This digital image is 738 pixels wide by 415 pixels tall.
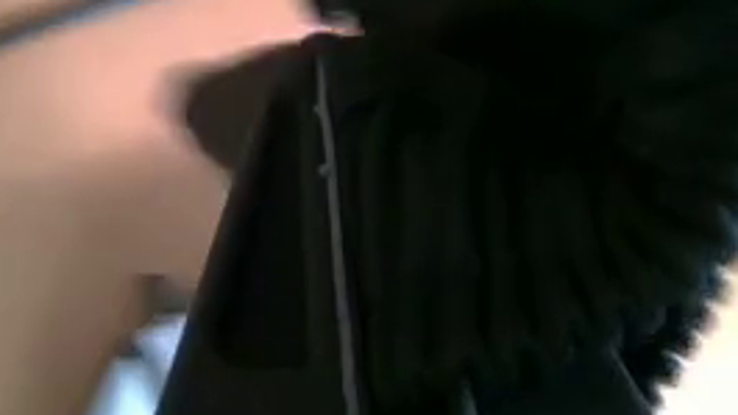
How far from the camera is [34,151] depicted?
114.2 cm

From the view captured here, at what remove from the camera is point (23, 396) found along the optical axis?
108.3 centimetres

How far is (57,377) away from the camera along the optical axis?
1100mm

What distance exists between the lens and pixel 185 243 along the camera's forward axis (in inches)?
46.43

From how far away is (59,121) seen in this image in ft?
3.796

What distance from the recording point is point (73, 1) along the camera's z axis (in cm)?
117.9

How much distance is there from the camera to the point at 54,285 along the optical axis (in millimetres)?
1119

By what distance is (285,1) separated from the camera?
50.06 inches
